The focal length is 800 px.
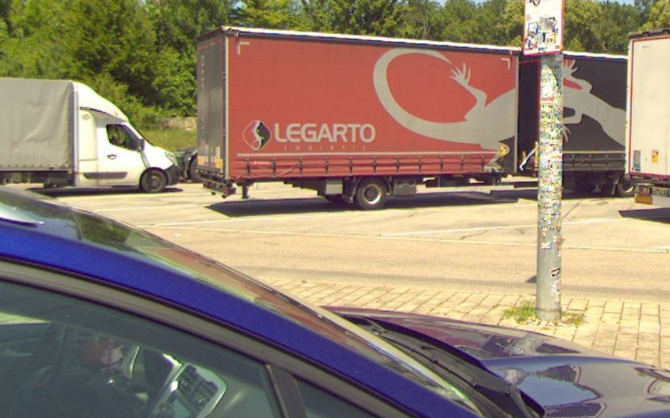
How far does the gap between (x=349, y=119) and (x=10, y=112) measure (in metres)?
9.87

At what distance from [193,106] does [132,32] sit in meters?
20.6

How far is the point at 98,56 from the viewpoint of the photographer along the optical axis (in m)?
38.6

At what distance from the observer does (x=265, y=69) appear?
17962 millimetres

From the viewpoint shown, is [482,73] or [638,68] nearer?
[638,68]

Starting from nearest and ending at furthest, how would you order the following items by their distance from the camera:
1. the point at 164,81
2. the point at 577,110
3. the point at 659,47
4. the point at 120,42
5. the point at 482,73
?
the point at 659,47
the point at 482,73
the point at 577,110
the point at 120,42
the point at 164,81

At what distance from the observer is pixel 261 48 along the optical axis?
58.7ft

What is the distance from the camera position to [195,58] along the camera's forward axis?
765 inches

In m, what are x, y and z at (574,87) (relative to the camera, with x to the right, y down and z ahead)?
(6.66, -3.24, 21.35)

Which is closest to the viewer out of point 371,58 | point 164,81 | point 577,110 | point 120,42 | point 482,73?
point 371,58

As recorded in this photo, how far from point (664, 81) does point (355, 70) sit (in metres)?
7.06

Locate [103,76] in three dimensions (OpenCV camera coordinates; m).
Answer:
(-9.41, -5.34, 34.40)

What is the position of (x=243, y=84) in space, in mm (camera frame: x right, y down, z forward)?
(-1952, -2647, 17819)

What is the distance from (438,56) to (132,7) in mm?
22567

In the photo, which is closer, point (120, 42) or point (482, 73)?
point (482, 73)

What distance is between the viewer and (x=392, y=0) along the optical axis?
148 feet

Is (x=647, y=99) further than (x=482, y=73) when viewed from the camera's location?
No

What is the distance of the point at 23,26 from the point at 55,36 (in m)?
6.41

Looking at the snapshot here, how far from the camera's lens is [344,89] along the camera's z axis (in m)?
18.7

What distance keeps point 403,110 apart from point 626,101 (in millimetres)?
5363

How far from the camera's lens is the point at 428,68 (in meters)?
19.5

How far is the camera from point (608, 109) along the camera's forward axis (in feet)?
71.7

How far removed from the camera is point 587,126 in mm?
21590
